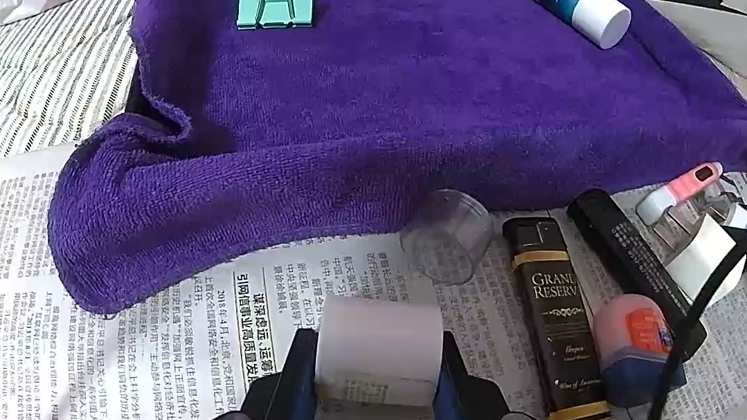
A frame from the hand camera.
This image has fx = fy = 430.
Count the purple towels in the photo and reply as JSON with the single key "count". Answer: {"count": 1}
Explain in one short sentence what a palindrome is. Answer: A palindrome is a word or phrase that reads the same forwards and backwards.
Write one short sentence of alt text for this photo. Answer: A gripper holds a white roll above newspaper, near a purple towel and assorted small items.
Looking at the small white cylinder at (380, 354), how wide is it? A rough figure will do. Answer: 3 centimeters
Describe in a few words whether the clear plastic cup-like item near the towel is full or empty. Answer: It looks empty.
